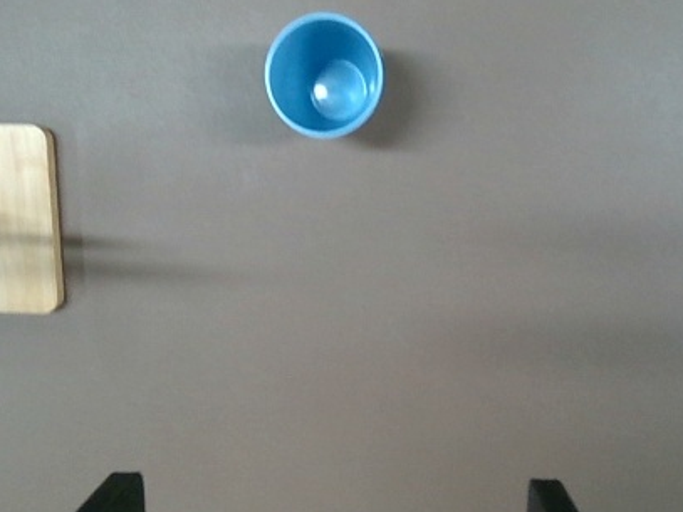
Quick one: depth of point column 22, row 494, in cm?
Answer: Estimated at 61.9 cm.
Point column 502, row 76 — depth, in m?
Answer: Its depth is about 0.524 m.
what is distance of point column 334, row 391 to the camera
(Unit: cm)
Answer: It's 58.0 cm away.
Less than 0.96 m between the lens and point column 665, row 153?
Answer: Yes.
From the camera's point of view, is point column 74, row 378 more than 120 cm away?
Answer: No.
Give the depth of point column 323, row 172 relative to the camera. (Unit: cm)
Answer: 54.8 cm from the camera.
